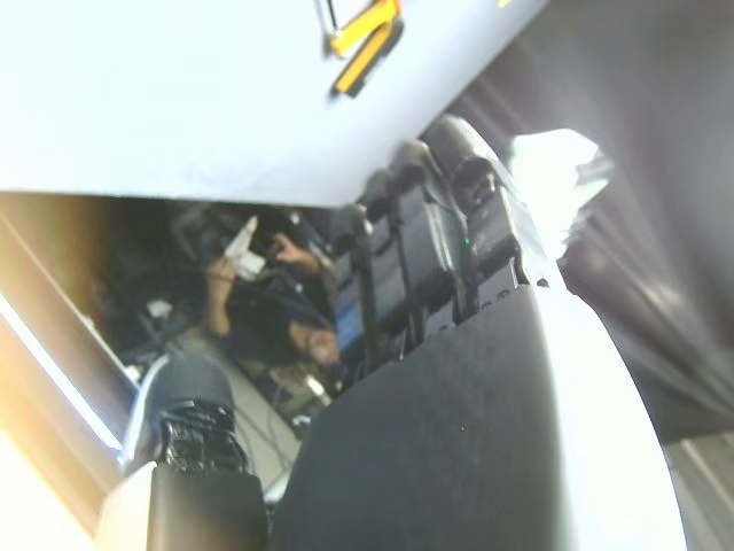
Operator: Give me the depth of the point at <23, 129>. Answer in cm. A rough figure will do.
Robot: 22 centimetres
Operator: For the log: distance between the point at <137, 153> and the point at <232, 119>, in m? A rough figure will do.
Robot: 0.08 metres
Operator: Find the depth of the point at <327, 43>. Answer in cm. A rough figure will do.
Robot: 33 centimetres
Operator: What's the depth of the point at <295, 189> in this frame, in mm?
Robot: 516 millimetres
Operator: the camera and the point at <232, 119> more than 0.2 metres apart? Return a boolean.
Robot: True
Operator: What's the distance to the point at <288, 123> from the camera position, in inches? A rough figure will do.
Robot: 15 inches
